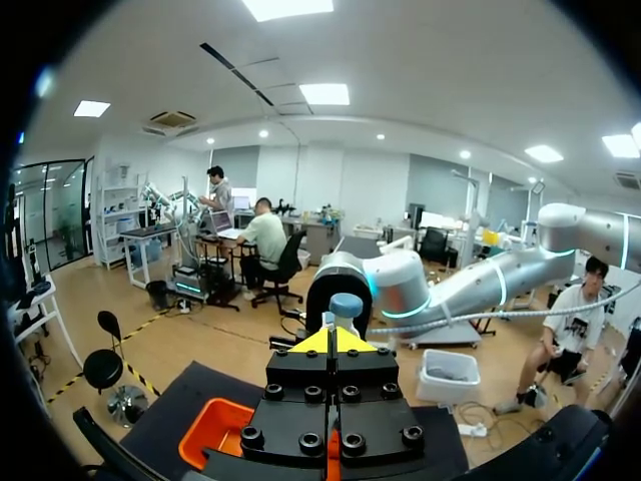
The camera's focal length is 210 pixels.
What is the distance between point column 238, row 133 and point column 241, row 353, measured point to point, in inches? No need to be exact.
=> ~163 in
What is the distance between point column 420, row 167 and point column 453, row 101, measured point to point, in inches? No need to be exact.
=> ~110 in
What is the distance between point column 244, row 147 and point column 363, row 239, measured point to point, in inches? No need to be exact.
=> ~174 in
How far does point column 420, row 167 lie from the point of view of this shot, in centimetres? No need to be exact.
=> ~454 cm
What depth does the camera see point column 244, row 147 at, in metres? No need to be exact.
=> ~4.86 m
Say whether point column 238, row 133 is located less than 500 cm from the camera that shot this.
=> yes
